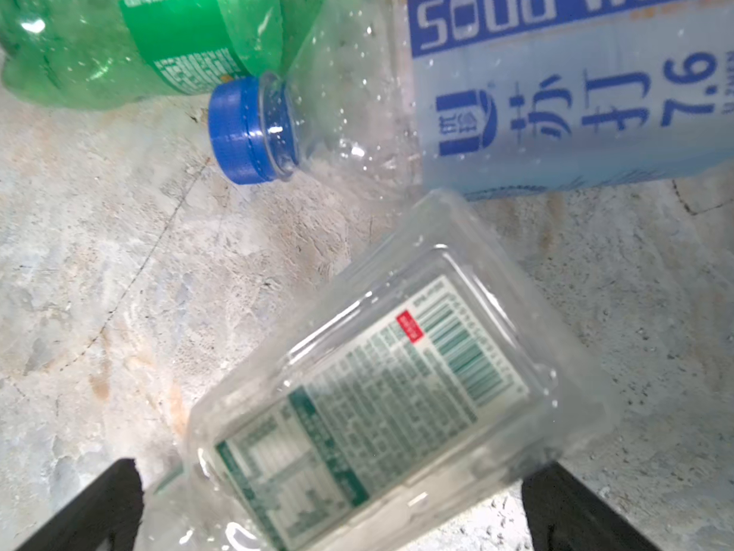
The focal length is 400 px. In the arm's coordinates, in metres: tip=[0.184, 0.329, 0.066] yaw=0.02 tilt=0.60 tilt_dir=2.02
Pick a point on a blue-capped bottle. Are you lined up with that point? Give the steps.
Blue-capped bottle: pixel (622, 49)
Going straight down, the gripper lands at: (326, 481)
Gap right in the picture ≈ 0.065 m
Gap up in the picture ≈ 0.091 m
Picture right, in the arm's axes = (cos(yaw), sin(yaw)) = (cos(0.02), sin(0.02)) = (1.000, 0.020)
Picture up, in the arm's axes = (-sin(yaw), cos(yaw)) = (-0.020, 1.000)
Move = gap right × picture right + gap up × picture up = 0.065 × (1.000, 0.020) + 0.091 × (-0.020, 1.000) = (0.063, 0.092) m
Goal = tip + move = (0.184, 0.329) + (0.063, 0.092) = (0.247, 0.421) m
Distance to move = √(0.063² + 0.092²) = 0.112 m
Lined up (within 0.02 m)? 0.112 ≥ 0.02, so no
